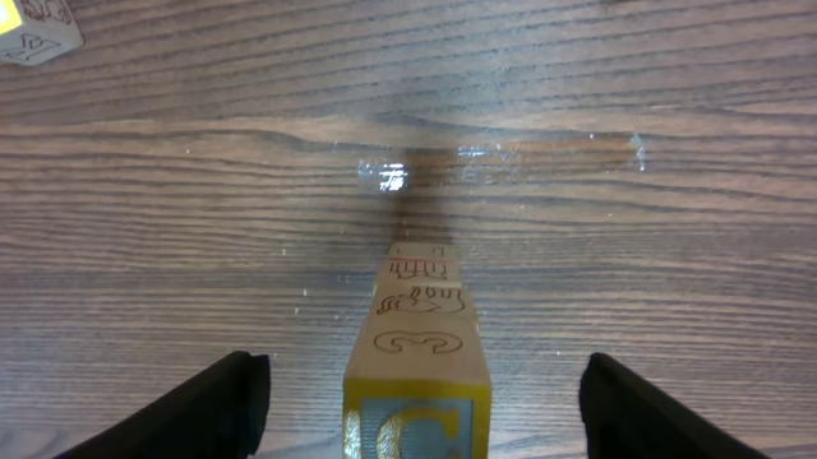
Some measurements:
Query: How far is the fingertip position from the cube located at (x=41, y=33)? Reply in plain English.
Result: 8.0 inches, roughly.
